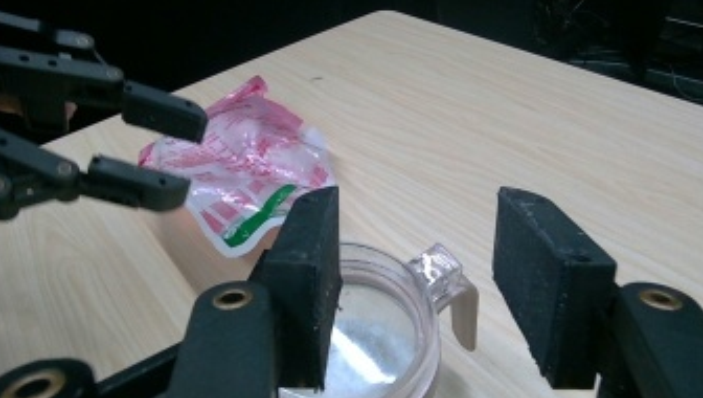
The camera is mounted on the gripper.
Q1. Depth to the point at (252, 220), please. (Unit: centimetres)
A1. 30.0

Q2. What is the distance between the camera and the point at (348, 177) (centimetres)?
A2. 40.1

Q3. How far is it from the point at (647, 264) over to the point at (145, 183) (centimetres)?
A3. 31.1

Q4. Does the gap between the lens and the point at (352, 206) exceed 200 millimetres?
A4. yes

